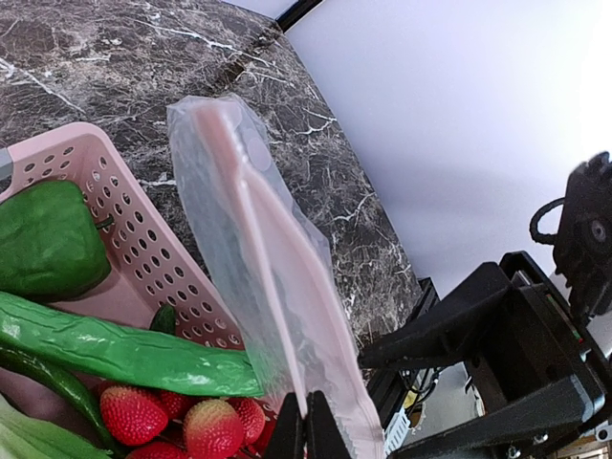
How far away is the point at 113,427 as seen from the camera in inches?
5.34

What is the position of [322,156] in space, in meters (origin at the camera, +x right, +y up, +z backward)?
(0.043, 0.128, -0.555)

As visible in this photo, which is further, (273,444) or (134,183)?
(134,183)

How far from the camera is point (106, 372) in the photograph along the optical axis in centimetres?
14.6

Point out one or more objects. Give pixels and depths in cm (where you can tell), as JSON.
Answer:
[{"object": "clear zip-top bag", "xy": [287, 287]}, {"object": "green pepper", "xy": [48, 239], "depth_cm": 14.7}, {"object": "pink basket", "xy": [143, 258], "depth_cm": 21.3}, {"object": "zipper strip", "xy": [251, 191]}]

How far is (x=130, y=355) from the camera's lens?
153 mm

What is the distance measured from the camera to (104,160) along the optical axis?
18.4 cm

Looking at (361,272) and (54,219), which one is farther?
(361,272)

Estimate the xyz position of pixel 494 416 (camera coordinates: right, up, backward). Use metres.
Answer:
(0.073, -0.068, -0.092)

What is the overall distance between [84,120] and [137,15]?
0.215 metres

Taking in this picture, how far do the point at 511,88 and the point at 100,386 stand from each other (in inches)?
30.10

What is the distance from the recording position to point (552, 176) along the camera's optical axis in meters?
0.519

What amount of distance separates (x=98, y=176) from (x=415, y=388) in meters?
0.535

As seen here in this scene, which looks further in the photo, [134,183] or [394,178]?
[394,178]

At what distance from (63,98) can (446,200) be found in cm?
69.3

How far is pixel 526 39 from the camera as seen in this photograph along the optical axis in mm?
469

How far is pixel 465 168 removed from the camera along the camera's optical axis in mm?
621

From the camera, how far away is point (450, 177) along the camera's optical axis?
0.644 meters
